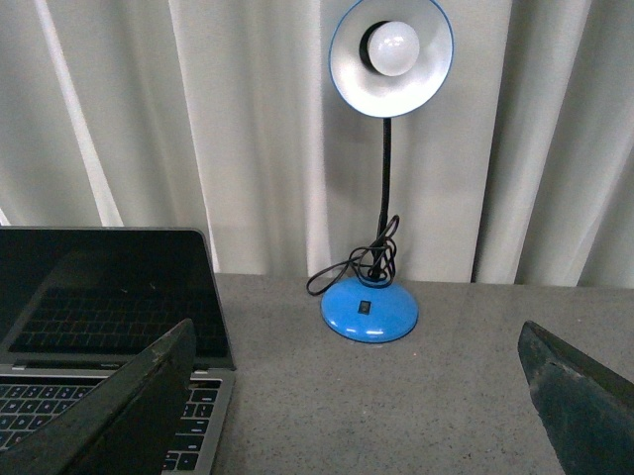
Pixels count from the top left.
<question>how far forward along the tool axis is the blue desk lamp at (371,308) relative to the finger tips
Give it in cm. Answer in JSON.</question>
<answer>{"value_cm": 33.9}</answer>
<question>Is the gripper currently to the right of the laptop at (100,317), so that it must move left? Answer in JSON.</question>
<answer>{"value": true}</answer>
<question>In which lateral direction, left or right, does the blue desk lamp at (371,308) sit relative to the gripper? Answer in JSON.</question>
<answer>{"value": "right"}</answer>
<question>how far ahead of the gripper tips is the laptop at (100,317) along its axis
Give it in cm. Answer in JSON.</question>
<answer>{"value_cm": 24.6}</answer>
